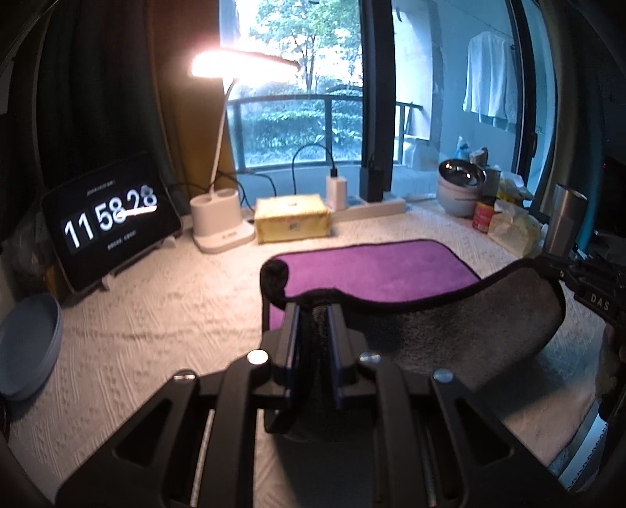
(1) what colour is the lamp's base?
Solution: white
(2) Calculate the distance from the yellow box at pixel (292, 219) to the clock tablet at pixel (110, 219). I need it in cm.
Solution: 31.3cm
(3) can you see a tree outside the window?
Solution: yes
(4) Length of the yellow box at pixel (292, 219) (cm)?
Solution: 12.1cm
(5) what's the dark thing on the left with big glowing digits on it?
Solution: a digital clock display
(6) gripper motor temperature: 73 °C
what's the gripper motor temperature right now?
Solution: 73 °C
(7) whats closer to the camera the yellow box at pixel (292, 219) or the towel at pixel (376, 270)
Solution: the towel
